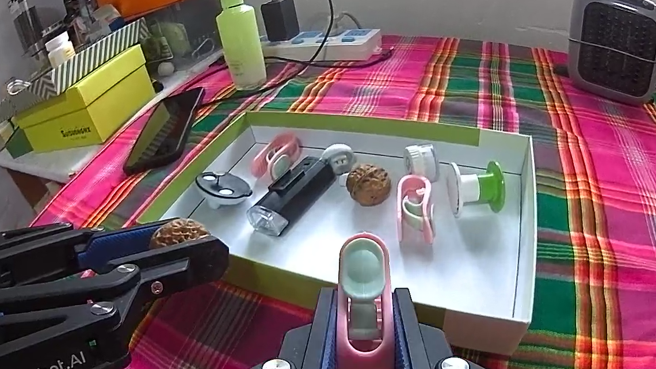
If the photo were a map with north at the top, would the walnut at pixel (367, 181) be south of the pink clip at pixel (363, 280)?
no
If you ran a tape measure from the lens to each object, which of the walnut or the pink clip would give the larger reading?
the walnut
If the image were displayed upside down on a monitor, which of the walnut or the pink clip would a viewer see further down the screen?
the walnut
